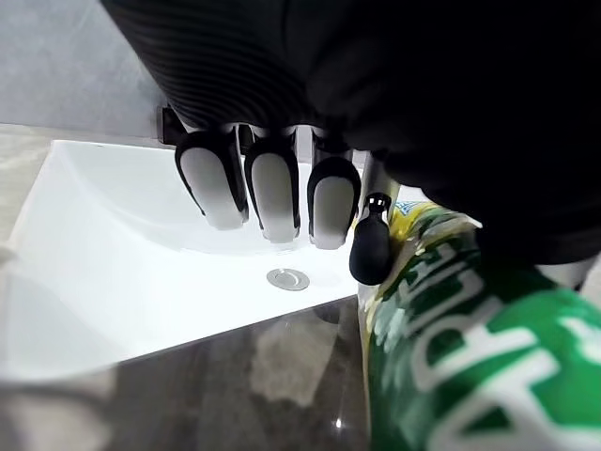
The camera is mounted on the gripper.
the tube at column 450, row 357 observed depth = 6 cm
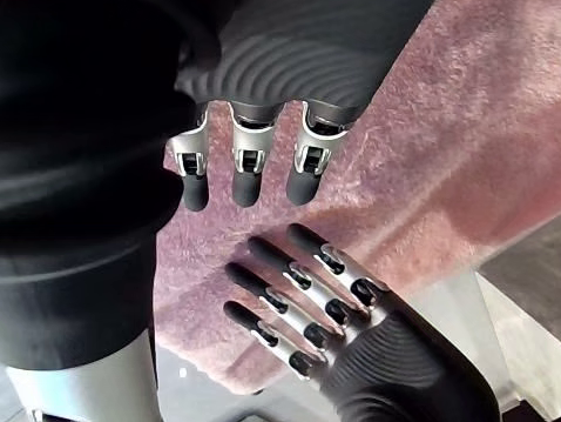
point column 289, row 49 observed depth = 9 cm
